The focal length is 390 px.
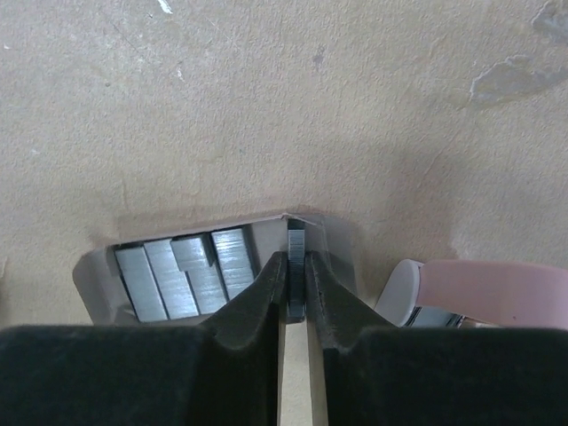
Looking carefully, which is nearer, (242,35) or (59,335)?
(59,335)

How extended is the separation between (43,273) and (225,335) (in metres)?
0.127

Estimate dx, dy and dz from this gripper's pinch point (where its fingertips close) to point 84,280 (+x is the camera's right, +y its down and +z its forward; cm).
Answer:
(-8.7, 1.0, 1.3)

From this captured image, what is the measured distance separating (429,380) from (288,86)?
114mm

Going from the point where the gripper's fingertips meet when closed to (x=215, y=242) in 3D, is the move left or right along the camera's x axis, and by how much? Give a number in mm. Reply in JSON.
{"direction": "left", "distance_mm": 31}

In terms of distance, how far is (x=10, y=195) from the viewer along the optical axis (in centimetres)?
15.1

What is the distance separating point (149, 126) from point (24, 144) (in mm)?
48

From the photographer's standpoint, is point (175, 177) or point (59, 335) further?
point (175, 177)

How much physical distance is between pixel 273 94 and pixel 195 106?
0.089 feet

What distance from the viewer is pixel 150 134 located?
139 mm

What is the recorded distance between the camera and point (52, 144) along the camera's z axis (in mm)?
143

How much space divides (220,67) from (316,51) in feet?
0.105

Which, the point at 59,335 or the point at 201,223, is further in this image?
the point at 201,223

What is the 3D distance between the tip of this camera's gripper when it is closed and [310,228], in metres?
0.013

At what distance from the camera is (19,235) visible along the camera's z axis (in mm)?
157

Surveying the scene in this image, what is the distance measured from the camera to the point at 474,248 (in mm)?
146

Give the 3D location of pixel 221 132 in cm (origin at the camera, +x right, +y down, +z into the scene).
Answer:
(-2.2, -2.8, 13.7)

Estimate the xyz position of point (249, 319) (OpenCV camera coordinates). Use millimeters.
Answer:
(-7, 23, 83)

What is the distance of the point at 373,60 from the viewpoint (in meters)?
0.125

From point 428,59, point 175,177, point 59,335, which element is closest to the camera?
point 59,335

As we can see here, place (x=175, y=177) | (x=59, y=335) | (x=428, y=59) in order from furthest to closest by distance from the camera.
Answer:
(x=175, y=177)
(x=428, y=59)
(x=59, y=335)

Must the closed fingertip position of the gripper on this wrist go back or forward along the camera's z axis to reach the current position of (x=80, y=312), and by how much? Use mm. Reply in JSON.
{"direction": "forward", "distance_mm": 20}

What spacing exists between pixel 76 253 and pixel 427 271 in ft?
0.445

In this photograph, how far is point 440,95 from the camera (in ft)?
0.417

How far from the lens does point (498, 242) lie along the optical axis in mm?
144

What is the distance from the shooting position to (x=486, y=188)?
13.7 cm

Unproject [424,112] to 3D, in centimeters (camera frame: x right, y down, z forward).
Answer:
(4.8, -3.4, 12.9)
